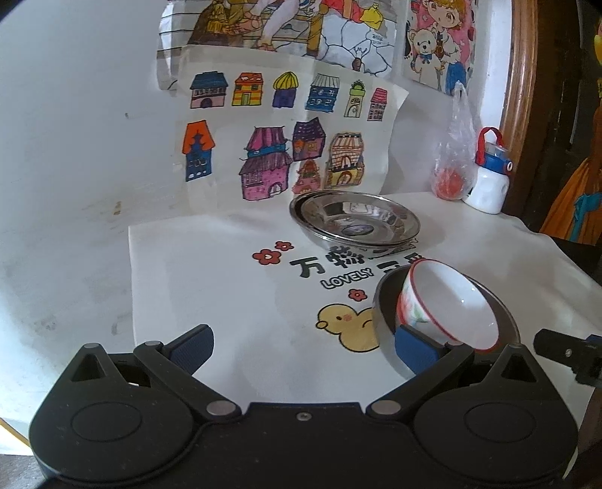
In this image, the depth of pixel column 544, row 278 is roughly 33.3 cm.
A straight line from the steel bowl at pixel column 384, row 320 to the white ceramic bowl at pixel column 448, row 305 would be 6.7 cm long.
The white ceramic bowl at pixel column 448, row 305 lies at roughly 19.9 cm from the camera.
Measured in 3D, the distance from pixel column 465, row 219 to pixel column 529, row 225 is 48.0 cm.
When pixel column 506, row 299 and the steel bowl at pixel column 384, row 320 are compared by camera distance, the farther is pixel column 506, row 299.
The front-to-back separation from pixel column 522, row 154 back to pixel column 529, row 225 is 19.5 cm.
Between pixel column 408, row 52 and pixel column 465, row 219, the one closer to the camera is pixel column 408, row 52.
